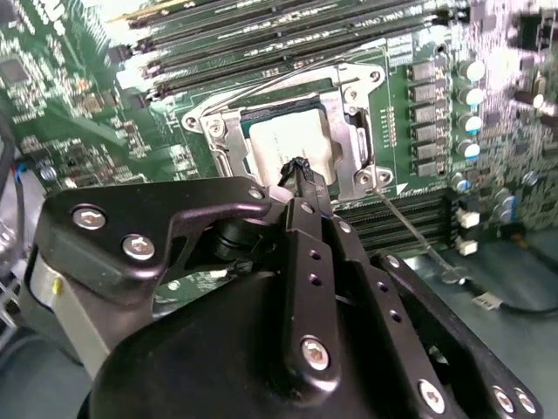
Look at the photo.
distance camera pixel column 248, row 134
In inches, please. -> 6.9
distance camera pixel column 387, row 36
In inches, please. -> 6.2
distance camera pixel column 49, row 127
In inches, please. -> 7.1
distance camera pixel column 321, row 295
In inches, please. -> 3.2
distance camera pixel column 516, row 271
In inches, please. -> 7.8
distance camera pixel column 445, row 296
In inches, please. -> 7.9
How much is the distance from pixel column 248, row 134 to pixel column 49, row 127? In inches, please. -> 4.2
